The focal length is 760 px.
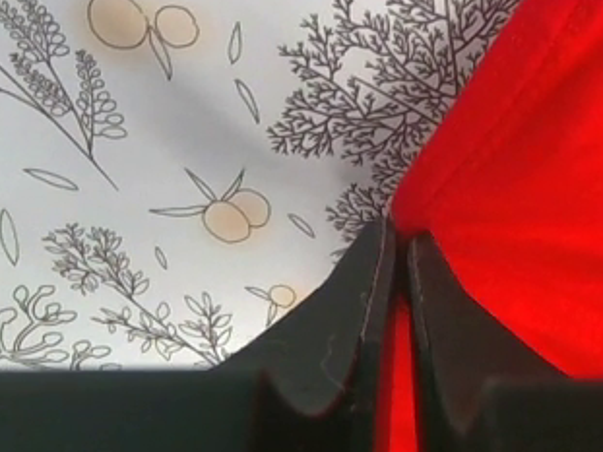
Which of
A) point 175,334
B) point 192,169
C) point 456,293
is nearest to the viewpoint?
point 456,293

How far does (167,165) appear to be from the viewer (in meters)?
0.161

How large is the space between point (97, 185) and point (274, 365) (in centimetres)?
9.4

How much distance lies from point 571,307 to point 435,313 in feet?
0.255

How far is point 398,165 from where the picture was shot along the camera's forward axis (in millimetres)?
157

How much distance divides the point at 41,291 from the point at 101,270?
0.015 m

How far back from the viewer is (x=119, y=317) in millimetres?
184

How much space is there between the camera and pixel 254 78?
0.149 metres

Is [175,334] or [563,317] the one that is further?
[175,334]

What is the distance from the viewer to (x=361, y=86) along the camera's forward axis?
14.9 centimetres

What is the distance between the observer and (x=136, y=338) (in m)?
0.187

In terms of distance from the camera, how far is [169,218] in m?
0.168

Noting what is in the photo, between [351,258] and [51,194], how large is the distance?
75 mm

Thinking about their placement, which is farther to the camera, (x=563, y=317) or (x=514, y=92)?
(x=563, y=317)

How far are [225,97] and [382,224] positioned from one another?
1.57 inches

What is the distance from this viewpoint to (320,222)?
16.6 centimetres

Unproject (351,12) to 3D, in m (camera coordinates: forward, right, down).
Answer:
(0.141, 0.009, -0.040)

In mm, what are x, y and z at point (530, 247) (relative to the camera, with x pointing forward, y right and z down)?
(157, 48, 5)

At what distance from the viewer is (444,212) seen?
0.154 meters

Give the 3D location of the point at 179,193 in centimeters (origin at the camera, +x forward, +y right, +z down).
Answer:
(16.5, -2.5, -0.7)

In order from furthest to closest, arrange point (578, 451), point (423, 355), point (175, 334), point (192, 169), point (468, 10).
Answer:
point (175, 334) → point (192, 169) → point (468, 10) → point (423, 355) → point (578, 451)

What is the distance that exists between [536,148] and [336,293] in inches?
2.44
